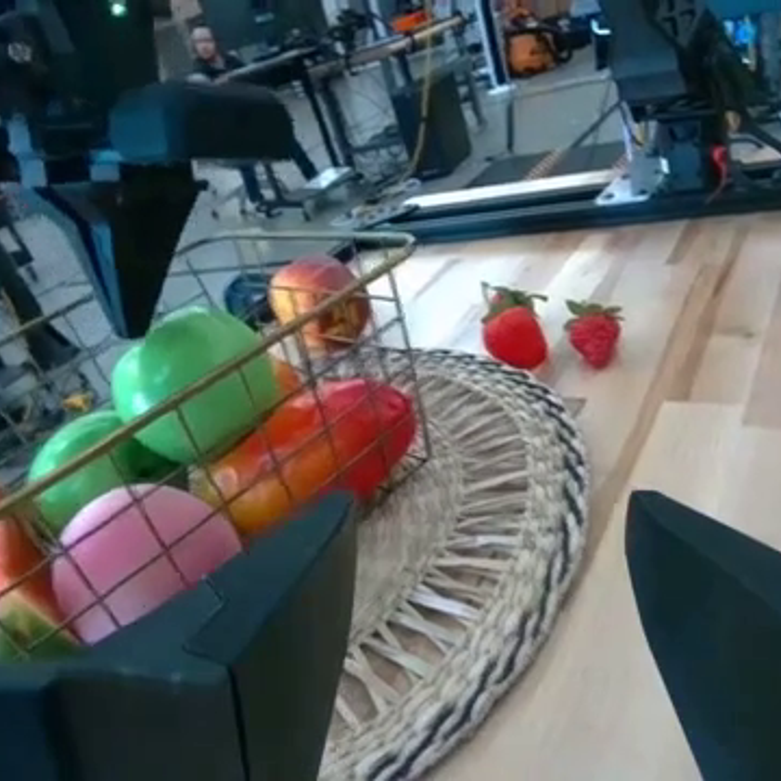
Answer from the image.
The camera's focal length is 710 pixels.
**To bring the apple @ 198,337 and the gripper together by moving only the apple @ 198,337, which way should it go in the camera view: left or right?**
Right

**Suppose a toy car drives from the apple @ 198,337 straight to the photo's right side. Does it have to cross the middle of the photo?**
Yes

